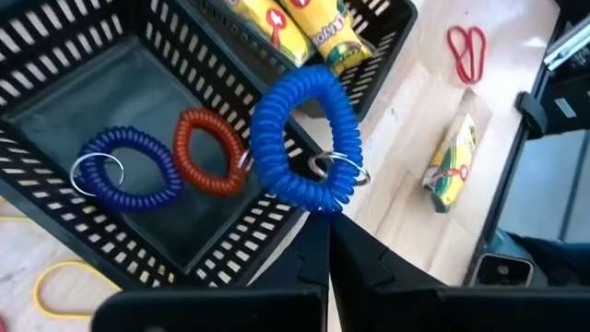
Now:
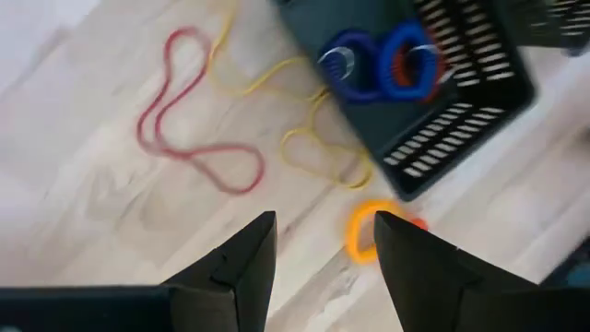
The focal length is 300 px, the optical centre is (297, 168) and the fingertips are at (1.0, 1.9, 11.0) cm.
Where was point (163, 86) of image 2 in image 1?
out of view
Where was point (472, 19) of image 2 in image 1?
[236, 92]
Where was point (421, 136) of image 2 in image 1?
[234, 234]
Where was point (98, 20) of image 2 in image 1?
out of view
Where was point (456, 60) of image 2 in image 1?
[245, 137]
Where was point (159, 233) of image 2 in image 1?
out of view
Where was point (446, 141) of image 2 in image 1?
[254, 237]
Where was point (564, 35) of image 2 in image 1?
[351, 104]
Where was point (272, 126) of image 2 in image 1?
[18, 269]
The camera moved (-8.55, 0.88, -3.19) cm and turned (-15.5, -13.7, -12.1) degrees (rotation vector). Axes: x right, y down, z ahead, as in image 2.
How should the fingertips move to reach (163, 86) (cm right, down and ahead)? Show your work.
Same point in image 1: out of view, so can't triangulate
Depth ≈ 19.1 cm
Right of the camera = (x - centre x) · depth / focal length = (163 - 297) · 19.1 / 300 = -8.5 cm
Down from the camera = (y - centre y) · depth / focal length = (86 - 168) · 19.1 / 300 = -5.2 cm
From the fingertips = (right, down, depth) - fingertips = (-8.5, -5.2, 19.1) - (1.0, 1.9, 11.0) = (-9.5, -7.1, 8.1) cm
Between the fingers? no
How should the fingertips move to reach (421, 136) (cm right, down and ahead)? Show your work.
Same point in image 1: (234, 234)
Lens distortion: small
With the camera's turn undone = (234, 234) rotated by (15.5, 13.7, 12.1) degrees = (304, 145)
Disparity in x = 304 - 421 = -117 px
Pixels from centre = 304 - 297 = 7 px
Depth = (focal length · move right - pixels from centre · move ahead) / disparity = (300 · (-8.55) - 7 · (-3.19)) / (-117) = (-2565 - (-22.33)) / (-117) = -2542.67 / (-117) = 21.7 cm
Right of the camera = (x - centre x) · depth / focal length = (421 - 297) · 21.7 / 300 = 9.0 cm
Down from the camera = (y - centre y) · depth / focal length = (136 - 168) · 21.7 / 300 = -2.3 cm
From the fingertips = (right, down, depth) - fingertips = (9.0, -2.3, 21.7) - (1.0, 1.9, 11.0) = (8.0, -4.2, 10.7) cm
Between the fingers? no
